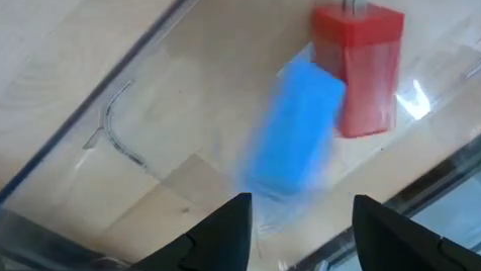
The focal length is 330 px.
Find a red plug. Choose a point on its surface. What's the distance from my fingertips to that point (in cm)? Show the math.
Where the fingertips would meet: pixel (301, 208), depth ≈ 11.0 cm
Red plug: pixel (356, 26), depth ≈ 13.9 cm
Ahead = object depth − fingertip depth = 13.9 − 11.0 = 2.9 cm
Right of the fingertips ≈ 2.6 cm
Down from the fingertips ≈ -7.2 cm
Distance = √(ahead² + right² + down²) = √(2.9² + 2.6² + (-7.2)²) = 8.2 cm
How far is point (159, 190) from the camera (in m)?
0.21
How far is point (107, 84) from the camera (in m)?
0.17
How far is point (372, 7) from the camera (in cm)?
16.7
